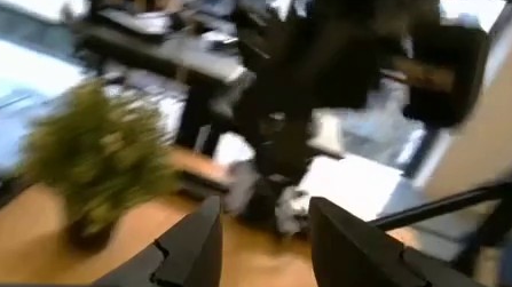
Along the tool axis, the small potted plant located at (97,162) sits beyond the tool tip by 26.7cm.
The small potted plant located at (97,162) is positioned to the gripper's left.
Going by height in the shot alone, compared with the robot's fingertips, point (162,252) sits lower.
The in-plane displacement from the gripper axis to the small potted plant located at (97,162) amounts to 14.4cm left and 9.2cm down.
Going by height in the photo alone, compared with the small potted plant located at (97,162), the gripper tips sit lower.
